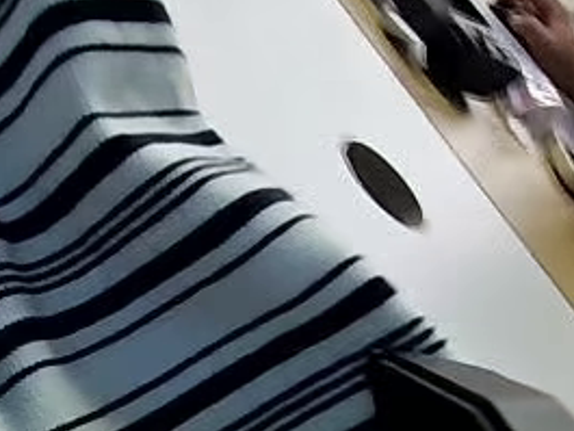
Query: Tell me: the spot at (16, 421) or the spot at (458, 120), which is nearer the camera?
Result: the spot at (16, 421)
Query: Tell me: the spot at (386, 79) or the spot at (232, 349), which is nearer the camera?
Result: the spot at (232, 349)
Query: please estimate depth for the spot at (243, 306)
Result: around 117 mm
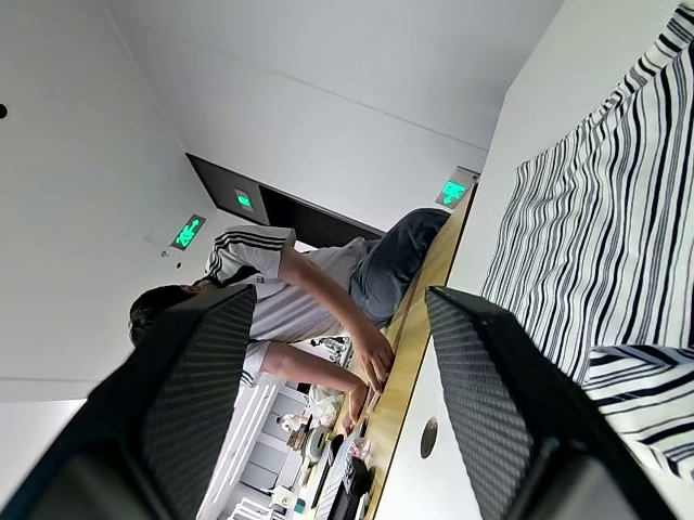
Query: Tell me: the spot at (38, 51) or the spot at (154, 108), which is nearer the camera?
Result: the spot at (38, 51)
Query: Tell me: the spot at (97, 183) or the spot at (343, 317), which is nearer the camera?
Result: the spot at (343, 317)
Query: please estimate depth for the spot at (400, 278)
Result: around 1028 mm
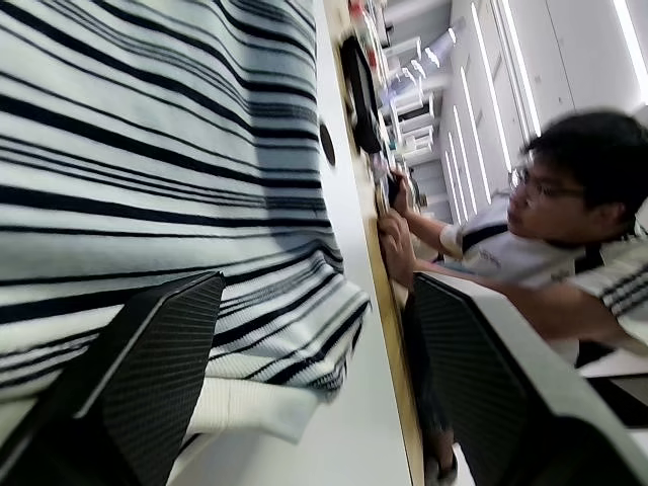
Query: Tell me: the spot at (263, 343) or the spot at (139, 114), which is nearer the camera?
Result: the spot at (139, 114)
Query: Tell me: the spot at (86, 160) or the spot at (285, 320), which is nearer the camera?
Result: the spot at (86, 160)
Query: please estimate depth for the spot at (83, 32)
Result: around 91 mm
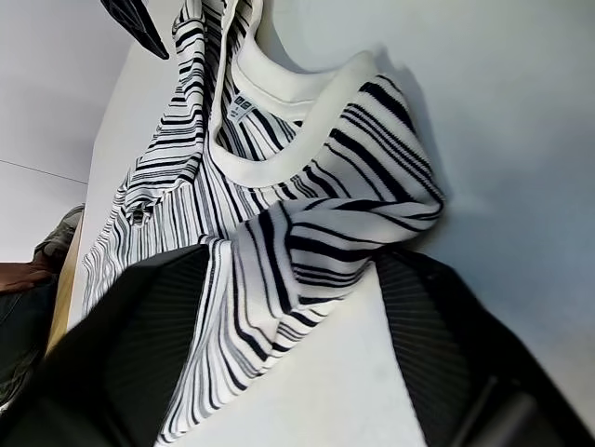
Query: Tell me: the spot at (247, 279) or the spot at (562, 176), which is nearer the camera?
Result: the spot at (562, 176)
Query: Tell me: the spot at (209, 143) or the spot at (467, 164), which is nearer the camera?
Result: the spot at (467, 164)
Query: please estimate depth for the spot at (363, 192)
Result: around 107 mm
